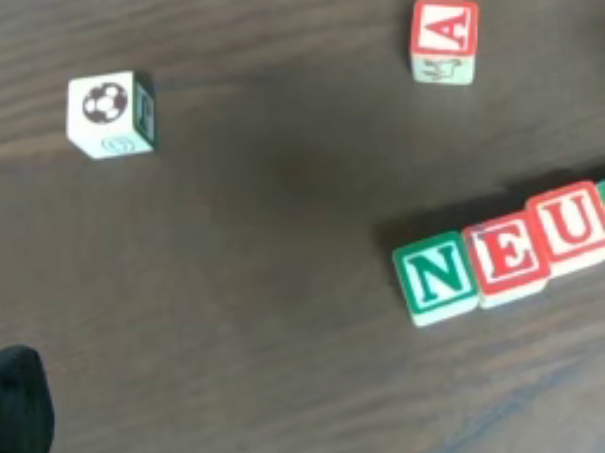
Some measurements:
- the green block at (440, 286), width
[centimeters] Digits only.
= 2.9
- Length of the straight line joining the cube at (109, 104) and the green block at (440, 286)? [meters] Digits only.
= 0.171
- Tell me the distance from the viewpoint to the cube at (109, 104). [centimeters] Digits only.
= 34.9
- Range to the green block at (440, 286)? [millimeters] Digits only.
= 312
